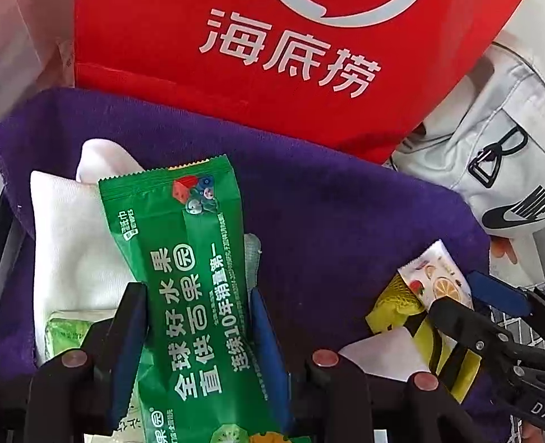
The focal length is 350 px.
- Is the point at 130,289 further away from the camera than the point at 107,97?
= No
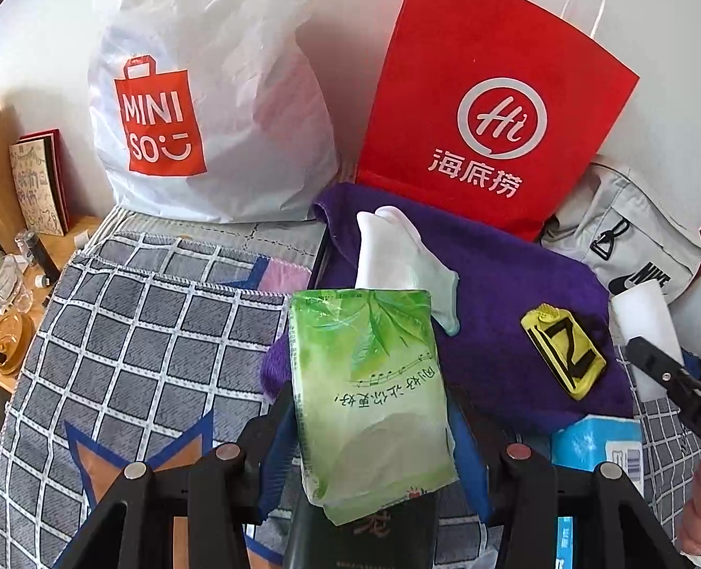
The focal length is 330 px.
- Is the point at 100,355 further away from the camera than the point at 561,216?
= No
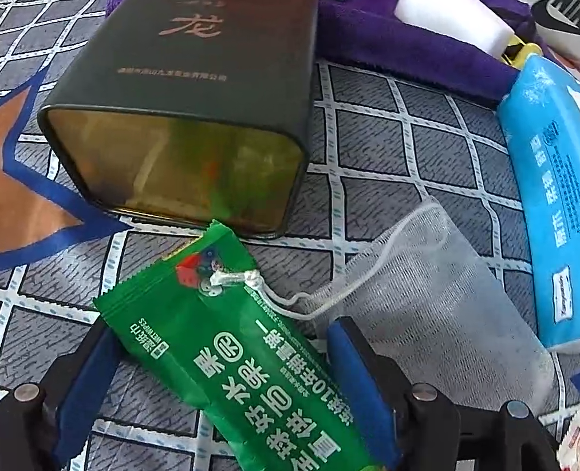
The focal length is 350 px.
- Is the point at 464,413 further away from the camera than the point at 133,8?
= No
